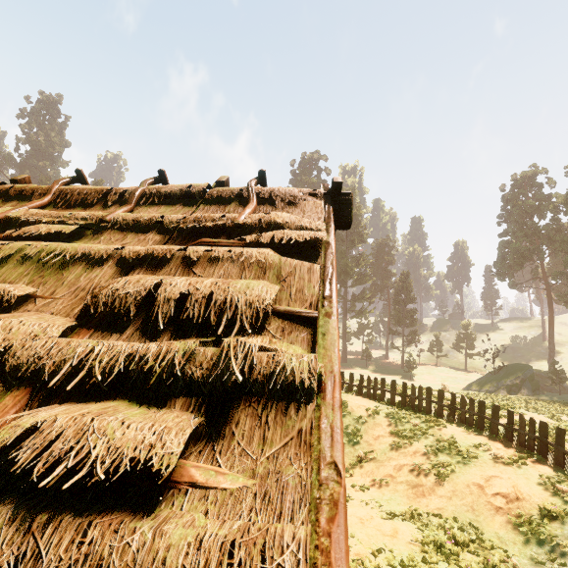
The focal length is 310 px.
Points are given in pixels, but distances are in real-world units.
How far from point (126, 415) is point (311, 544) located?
1162mm

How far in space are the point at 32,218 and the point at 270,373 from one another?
4.54 meters

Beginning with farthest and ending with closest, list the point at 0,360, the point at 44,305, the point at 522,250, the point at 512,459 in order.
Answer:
the point at 522,250, the point at 512,459, the point at 44,305, the point at 0,360

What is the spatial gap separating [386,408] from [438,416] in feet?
8.13

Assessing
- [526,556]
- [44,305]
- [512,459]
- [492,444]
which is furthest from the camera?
[492,444]

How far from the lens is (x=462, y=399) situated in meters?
14.6

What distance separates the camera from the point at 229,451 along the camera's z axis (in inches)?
69.7

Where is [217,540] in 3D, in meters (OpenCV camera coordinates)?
(-0.27, 1.03, 1.27)

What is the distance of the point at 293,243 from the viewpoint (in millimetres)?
4060

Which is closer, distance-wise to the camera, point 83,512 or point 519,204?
point 83,512

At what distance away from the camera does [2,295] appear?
2944 mm

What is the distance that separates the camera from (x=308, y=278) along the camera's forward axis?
3.29 m

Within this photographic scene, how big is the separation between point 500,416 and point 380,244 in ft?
164

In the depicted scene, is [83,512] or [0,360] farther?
[0,360]

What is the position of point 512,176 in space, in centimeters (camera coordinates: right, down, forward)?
(3298, -1555, 4474)

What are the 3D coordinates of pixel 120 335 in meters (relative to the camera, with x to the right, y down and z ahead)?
(-1.37, 0.44, 2.65)

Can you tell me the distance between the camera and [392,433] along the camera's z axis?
14.5m

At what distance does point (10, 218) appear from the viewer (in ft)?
15.7

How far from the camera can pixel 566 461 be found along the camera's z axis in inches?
435

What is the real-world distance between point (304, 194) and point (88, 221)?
132 inches

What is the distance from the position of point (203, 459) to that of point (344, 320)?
55200mm

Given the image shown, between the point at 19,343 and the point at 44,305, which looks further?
the point at 44,305

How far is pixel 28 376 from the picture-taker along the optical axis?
2.27 metres
